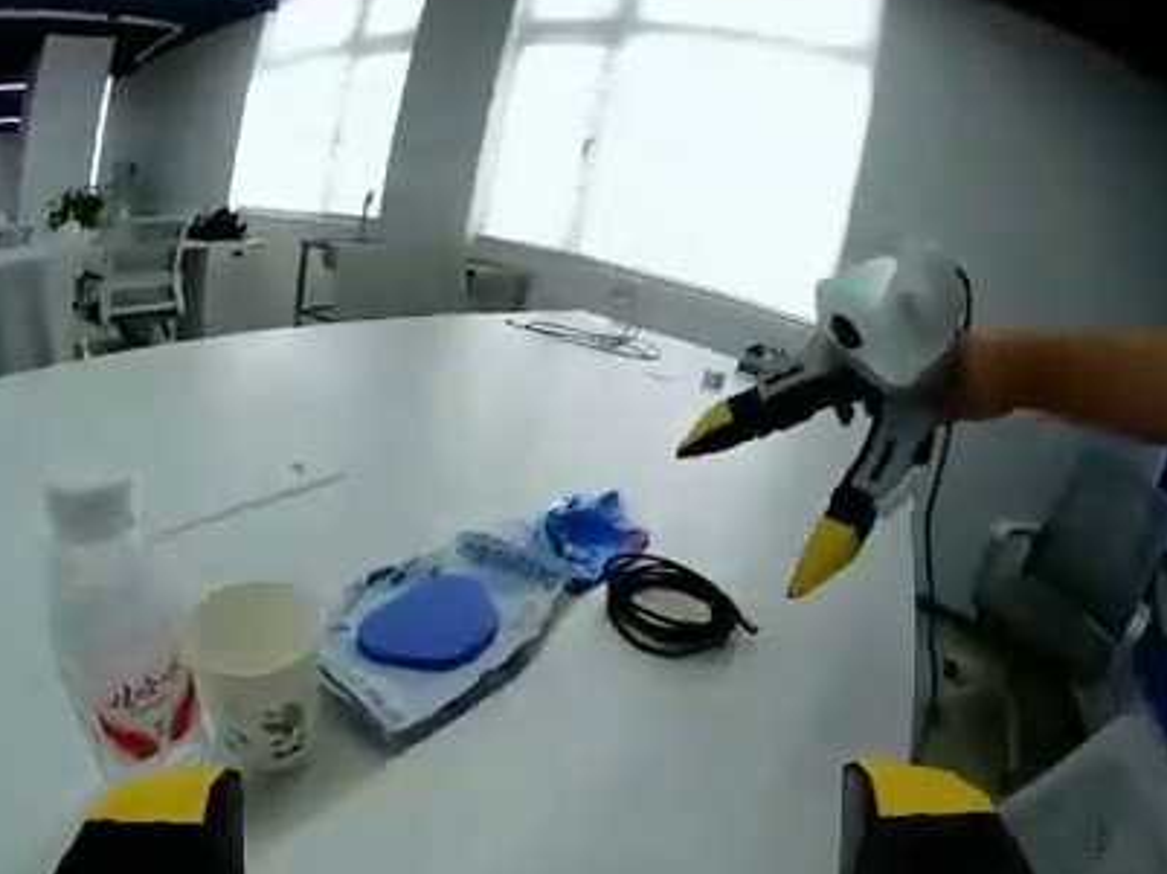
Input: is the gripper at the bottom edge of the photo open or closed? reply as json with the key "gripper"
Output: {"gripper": "open"}
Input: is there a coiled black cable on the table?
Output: yes, there is
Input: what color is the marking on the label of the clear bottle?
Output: red and white
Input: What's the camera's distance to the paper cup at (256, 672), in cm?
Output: Approximately 23.6 centimeters.
